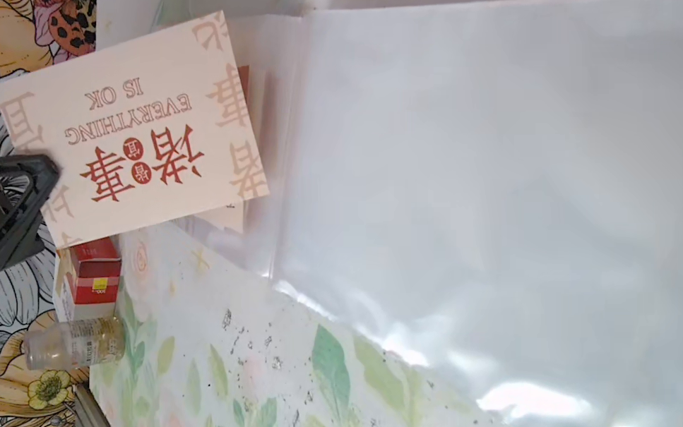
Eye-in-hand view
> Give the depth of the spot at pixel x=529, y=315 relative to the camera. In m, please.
Approximately 0.180 m.
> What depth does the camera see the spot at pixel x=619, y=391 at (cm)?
Roughly 15.8 cm.
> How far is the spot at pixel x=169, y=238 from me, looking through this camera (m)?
It's about 0.448 m away.
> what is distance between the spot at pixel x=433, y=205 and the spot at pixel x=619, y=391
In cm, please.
About 9.7 cm.
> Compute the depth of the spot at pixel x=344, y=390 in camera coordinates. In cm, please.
Roughly 26.7 cm from the viewpoint.
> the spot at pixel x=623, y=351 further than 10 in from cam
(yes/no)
no
